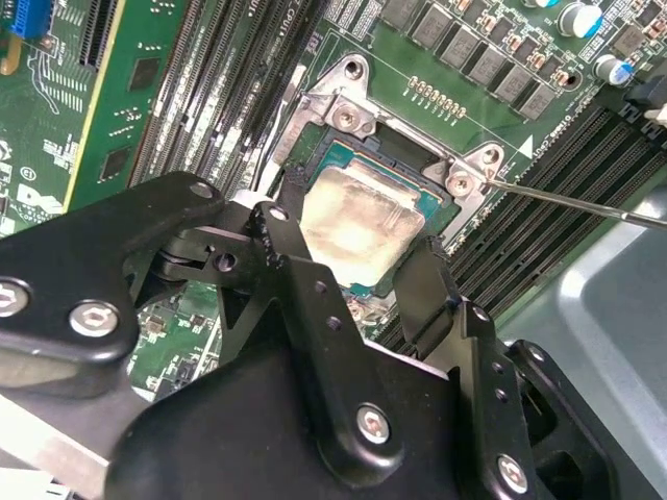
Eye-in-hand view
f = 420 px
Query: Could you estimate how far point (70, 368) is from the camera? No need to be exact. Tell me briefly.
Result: Its depth is about 0.05 metres.
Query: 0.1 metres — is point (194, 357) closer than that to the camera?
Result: No.
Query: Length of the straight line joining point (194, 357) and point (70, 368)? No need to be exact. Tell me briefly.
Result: About 0.16 metres, straight-line.
